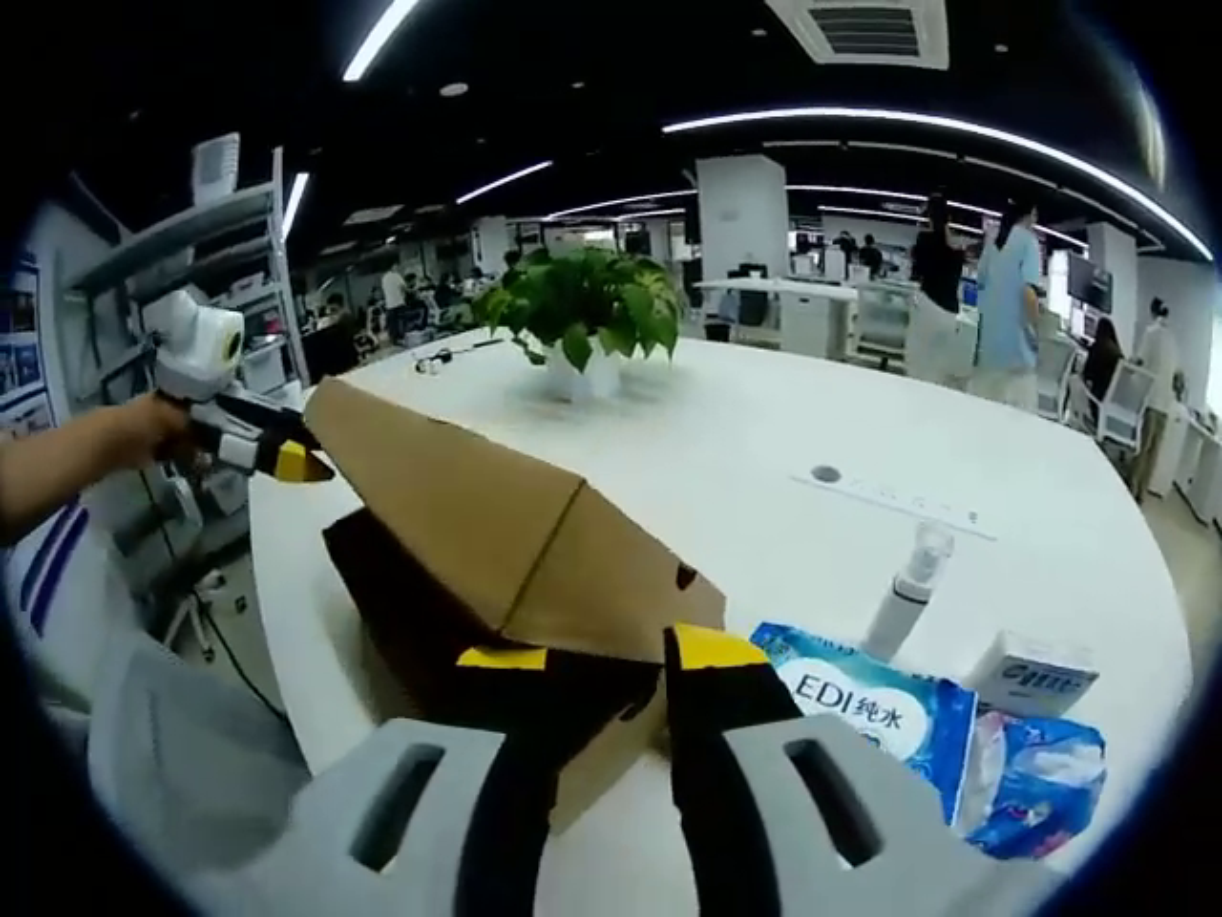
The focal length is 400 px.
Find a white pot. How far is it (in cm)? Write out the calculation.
Location: (600, 381)
Endpoints: (548, 377), (621, 362)
Size in the image = sqrt((621 - 548)**2 + (377 - 362)**2) = 75 px
Physical size ~ 13.9 cm
Distance from the camera = focal length * physical size / size in the image = 400 * 13.9 / 75 = 74.1 cm
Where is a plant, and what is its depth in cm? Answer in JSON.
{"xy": [575, 297], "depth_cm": 61.2}
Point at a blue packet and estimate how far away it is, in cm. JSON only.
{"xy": [821, 669], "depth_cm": 20.2}
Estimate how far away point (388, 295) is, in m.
4.999
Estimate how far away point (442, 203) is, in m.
5.182
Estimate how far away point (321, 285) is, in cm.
451.4
